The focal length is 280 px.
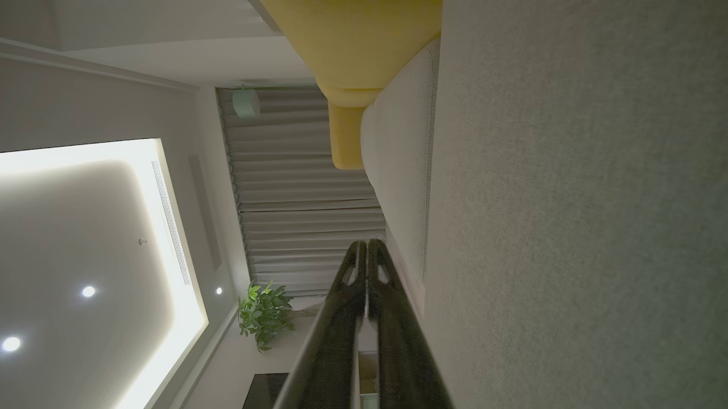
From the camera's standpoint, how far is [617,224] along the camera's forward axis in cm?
11.7

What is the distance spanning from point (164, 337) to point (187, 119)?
239.5 cm

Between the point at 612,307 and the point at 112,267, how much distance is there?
2.772 metres

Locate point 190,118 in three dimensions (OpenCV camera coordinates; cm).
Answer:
(-206.9, -130.6, 329.7)

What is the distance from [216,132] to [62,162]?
6.175 feet

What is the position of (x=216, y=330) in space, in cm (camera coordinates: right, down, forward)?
(-189.0, 131.2, 355.5)

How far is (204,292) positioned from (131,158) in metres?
1.731

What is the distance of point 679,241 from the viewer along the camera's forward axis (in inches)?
3.73

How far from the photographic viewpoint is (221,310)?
3704 millimetres

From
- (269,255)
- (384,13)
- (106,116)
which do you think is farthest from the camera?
(269,255)

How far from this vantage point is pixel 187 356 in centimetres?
287.4

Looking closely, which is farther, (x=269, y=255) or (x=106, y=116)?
(x=269, y=255)

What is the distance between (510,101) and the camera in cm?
18.5

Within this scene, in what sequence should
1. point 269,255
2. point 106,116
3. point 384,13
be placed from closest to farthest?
point 384,13, point 106,116, point 269,255

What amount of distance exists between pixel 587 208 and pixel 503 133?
86 millimetres

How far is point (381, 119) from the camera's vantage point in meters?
1.041

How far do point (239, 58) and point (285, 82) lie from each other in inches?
49.55

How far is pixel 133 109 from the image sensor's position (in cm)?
239.0

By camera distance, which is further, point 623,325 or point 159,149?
point 159,149

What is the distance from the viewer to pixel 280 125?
3.557 m

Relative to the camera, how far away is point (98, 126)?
79.96 inches

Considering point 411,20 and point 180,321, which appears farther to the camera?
point 180,321

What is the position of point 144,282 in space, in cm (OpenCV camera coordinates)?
(-189.2, 47.3, 237.3)
